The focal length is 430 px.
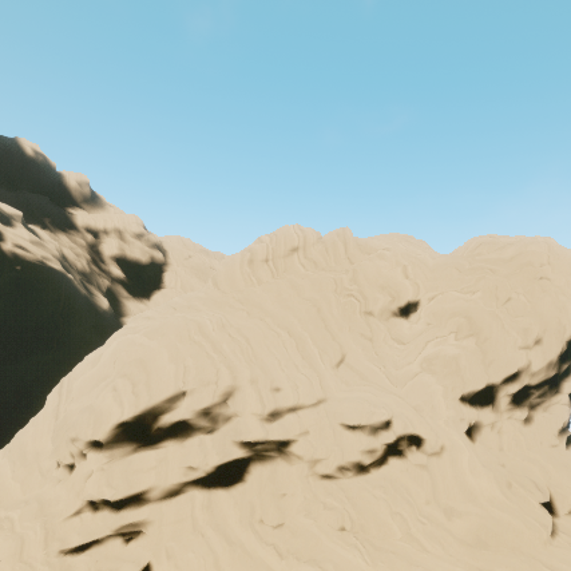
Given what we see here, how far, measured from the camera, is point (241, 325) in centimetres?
3370

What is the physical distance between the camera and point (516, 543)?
2201 cm

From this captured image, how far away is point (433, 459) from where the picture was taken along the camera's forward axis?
26.6 m

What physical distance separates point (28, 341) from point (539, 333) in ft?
213

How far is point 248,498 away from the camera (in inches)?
1086

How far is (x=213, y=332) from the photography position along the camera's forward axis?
32051 mm

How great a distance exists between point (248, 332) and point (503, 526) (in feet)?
69.3

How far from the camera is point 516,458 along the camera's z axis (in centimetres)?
2675

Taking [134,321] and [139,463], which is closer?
[139,463]

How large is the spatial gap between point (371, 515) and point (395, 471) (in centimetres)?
335

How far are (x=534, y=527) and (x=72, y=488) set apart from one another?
2940 centimetres

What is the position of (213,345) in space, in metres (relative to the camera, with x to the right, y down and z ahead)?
(-4.91, 4.37, 30.75)

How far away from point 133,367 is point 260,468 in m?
10.9

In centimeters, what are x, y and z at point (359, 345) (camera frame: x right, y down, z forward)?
(614, 503, 3426)

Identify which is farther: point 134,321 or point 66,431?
point 134,321

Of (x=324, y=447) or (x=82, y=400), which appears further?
(x=82, y=400)

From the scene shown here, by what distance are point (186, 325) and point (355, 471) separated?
1572cm

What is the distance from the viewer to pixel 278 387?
29730 mm

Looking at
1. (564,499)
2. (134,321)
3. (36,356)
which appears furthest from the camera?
(36,356)

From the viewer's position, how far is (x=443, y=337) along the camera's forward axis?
3042 cm

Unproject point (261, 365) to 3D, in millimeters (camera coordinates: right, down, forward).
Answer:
(-1562, 5818, 30492)

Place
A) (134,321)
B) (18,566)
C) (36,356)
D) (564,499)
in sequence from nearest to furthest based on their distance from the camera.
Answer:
(564,499) < (18,566) < (134,321) < (36,356)

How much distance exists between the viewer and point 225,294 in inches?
1565
